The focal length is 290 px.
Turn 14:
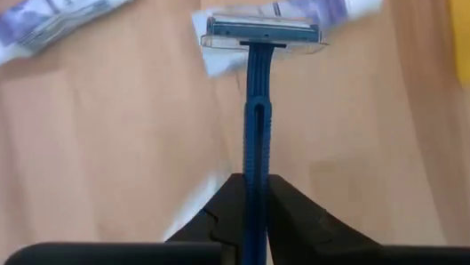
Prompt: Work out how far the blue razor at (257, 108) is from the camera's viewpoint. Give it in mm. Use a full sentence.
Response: The distance from the camera to the blue razor at (257, 108) comes out to 100 mm.

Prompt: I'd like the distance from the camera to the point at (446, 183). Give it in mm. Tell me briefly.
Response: The point at (446, 183) is at a depth of 171 mm.

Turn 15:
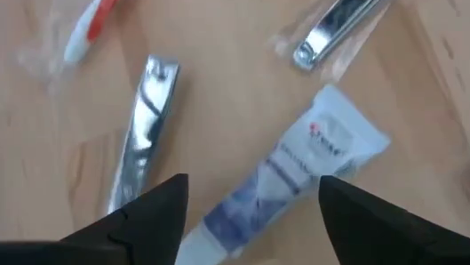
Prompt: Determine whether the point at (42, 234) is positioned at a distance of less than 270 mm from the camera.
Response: Yes

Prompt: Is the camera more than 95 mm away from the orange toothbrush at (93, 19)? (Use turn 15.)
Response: Yes

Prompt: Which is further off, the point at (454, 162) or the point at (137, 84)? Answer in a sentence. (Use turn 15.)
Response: Checking the point at (454, 162) against the point at (137, 84), the farther from the camera turns out to be the point at (137, 84).

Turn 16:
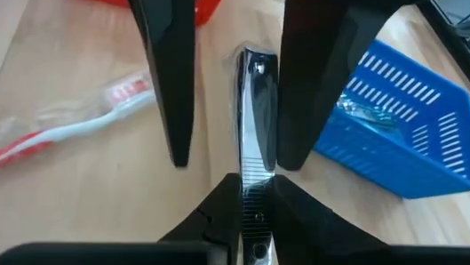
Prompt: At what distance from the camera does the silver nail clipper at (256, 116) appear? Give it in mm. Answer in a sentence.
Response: The estimated depth of the silver nail clipper at (256, 116) from the camera is 102 mm.

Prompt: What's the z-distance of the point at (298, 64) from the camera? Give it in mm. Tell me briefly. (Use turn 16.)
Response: The point at (298, 64) sits 102 mm from the camera.

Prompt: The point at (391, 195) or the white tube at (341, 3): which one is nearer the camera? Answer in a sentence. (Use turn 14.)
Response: Measured from the camera, the closer of the point at (391, 195) and the white tube at (341, 3) is the white tube at (341, 3).

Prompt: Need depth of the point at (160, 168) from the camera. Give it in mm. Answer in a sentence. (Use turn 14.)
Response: Relative to the camera, the point at (160, 168) sits at a depth of 177 mm.

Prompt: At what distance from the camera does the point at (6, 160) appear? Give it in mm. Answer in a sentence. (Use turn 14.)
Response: The distance between the lens and the point at (6, 160) is 180 mm.

